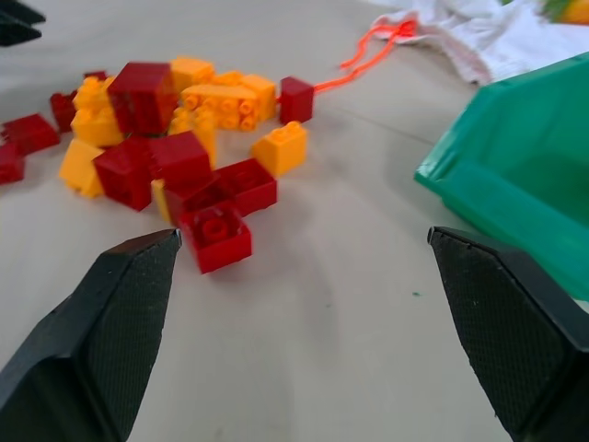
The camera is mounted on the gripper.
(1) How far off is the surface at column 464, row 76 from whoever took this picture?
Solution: 42.2 centimeters
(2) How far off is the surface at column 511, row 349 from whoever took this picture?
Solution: 6.8 centimeters
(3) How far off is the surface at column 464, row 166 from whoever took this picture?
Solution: 21.0 centimeters
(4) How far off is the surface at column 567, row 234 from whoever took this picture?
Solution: 17.4 centimeters
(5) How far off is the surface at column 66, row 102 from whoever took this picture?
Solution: 29.9 centimeters
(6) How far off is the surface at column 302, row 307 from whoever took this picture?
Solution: 19.2 centimeters
